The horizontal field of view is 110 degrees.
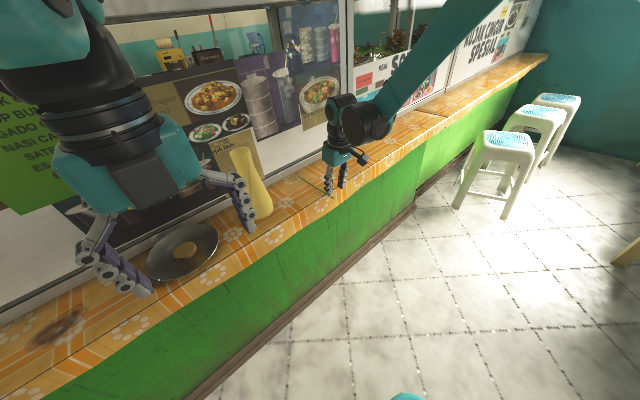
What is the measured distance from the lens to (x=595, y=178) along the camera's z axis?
1.88 meters

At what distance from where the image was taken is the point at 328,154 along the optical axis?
23.61 inches

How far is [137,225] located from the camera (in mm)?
629

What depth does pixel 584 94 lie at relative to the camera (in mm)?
2029

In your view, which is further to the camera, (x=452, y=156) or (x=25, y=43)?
(x=452, y=156)

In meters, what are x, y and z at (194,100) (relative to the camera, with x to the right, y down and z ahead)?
(-0.327, -0.259, 0.587)

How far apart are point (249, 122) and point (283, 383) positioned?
1128mm

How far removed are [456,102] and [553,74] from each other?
5.469 ft

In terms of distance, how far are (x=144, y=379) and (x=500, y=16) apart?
268.1cm

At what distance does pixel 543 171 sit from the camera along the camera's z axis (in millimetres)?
2009

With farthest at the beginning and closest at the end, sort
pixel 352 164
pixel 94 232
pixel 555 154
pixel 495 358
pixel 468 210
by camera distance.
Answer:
pixel 555 154 → pixel 468 210 → pixel 495 358 → pixel 352 164 → pixel 94 232

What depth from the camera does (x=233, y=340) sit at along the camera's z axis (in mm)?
944

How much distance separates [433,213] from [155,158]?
187.4cm

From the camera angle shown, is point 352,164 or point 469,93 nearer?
point 352,164

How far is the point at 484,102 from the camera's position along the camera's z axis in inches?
74.34

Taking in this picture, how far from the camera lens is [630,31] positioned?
5.623ft

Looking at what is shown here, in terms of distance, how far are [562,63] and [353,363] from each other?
118.81 inches

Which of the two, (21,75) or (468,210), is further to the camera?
(468,210)

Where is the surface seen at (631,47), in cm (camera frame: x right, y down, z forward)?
(240.7, -117.9, 174.3)

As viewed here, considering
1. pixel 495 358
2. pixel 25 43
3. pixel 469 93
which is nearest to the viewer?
pixel 25 43

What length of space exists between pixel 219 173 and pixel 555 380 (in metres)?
1.53

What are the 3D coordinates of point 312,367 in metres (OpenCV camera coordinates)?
(-0.035, 0.791, 1.064)

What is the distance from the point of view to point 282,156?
2.798 feet
